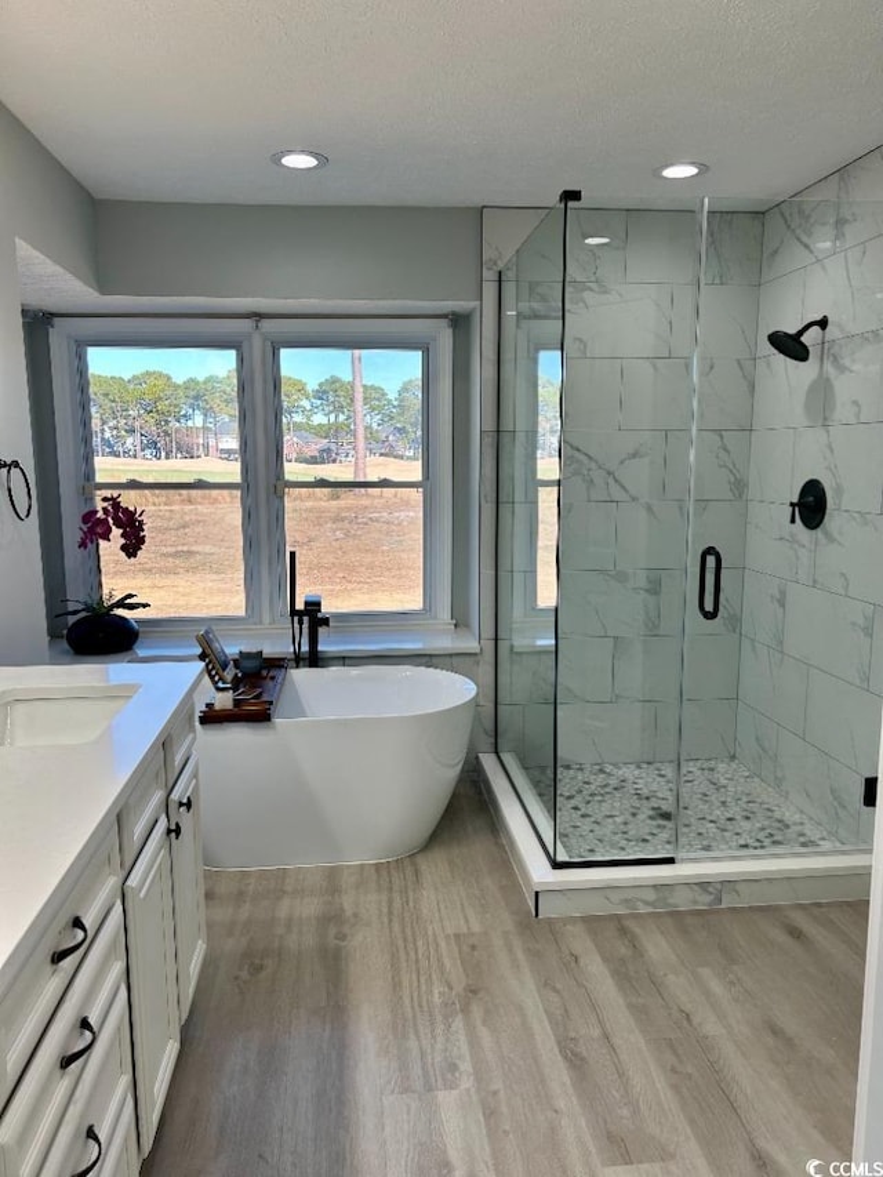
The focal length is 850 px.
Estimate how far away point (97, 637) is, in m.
3.607
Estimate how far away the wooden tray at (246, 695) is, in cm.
293.6
